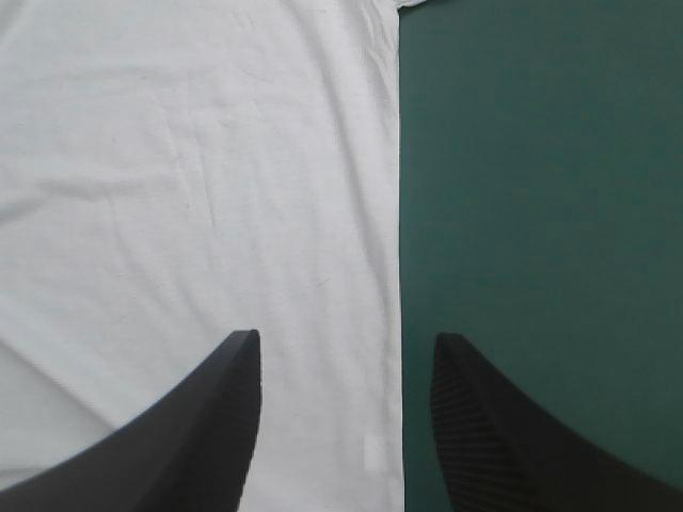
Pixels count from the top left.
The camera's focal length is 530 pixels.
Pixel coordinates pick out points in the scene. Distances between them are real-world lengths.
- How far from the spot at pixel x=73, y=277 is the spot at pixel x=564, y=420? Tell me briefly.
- 33.4 cm
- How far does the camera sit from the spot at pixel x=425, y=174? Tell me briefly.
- Somewhere near 36.3 cm.
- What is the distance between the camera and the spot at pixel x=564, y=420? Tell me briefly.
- Depth: 32.6 cm.
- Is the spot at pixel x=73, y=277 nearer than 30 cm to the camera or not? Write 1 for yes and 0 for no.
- 0
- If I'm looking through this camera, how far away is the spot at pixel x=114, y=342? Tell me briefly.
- 35.5 cm, roughly.
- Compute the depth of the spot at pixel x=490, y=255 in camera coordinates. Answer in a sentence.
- It's roughly 34.9 cm from the lens.
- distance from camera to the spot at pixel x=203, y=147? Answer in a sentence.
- I'd say 38.0 cm.
